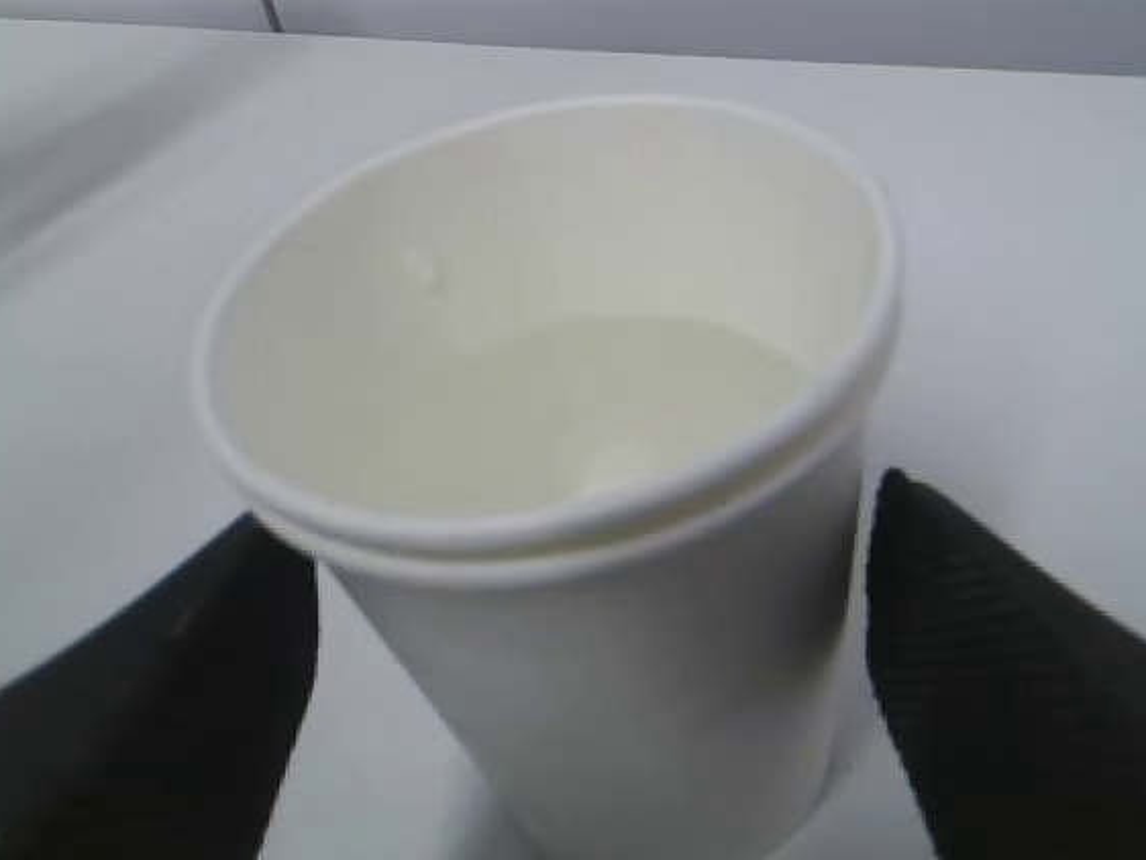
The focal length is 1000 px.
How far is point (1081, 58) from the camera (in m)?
0.330
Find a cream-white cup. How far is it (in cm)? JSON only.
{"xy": [624, 647], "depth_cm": 9.3}
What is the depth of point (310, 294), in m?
0.120
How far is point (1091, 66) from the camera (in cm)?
32.9
